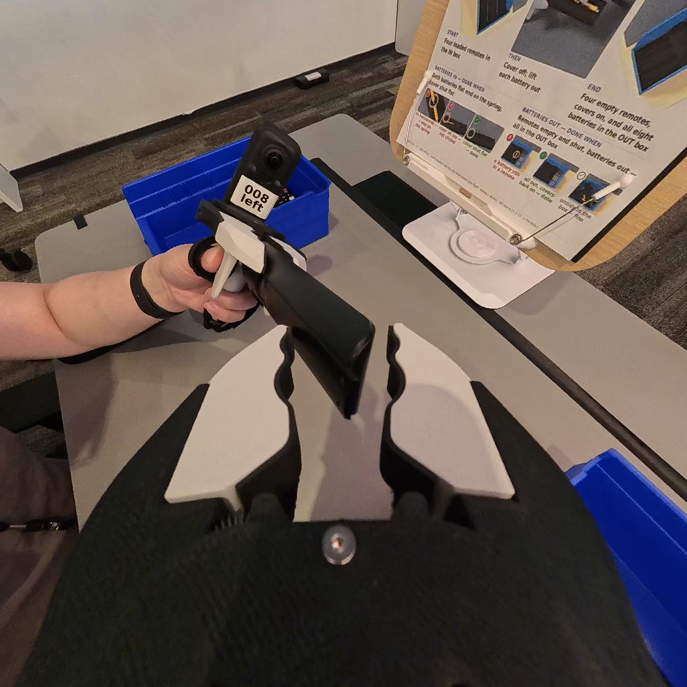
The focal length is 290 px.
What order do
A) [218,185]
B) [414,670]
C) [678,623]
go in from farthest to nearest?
[218,185]
[678,623]
[414,670]

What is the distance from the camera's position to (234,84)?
231.8 cm

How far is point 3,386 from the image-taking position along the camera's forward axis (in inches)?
50.21

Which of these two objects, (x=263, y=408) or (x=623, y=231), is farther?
(x=623, y=231)

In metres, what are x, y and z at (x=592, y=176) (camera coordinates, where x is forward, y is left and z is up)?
(0.265, -0.229, 0.154)

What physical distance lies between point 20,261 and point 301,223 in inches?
78.12

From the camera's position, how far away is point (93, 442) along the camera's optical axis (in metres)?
0.377

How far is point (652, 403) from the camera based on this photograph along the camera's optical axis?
360 mm

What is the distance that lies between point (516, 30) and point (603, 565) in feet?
1.394

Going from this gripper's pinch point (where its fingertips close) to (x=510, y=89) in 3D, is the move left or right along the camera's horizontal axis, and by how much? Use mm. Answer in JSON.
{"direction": "right", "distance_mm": 171}

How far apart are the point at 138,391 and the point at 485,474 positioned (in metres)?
0.472

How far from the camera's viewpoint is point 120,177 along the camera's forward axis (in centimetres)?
197.7

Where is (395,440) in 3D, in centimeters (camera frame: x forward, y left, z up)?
(7.3, -1.3, -2.5)

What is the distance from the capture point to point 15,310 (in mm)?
335

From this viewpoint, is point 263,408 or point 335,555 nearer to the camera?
point 335,555

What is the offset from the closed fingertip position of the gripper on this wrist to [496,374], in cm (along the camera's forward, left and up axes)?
(24.5, -20.9, -4.8)

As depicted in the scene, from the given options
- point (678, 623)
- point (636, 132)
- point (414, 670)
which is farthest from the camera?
point (678, 623)

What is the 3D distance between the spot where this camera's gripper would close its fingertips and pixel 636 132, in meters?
0.307

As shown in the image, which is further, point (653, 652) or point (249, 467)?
point (653, 652)

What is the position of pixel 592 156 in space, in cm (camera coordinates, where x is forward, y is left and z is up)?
(26.2, -22.6, 17.0)

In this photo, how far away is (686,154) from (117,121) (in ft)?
10.033

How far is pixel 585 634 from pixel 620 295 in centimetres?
173.6

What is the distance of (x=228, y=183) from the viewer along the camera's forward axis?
0.549 metres

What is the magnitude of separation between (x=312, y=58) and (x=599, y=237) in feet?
10.734

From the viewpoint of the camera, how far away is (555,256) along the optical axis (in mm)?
309

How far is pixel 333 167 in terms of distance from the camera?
0.638 m

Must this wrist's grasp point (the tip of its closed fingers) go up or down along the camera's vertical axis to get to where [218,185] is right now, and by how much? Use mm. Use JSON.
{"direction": "up", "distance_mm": 293}
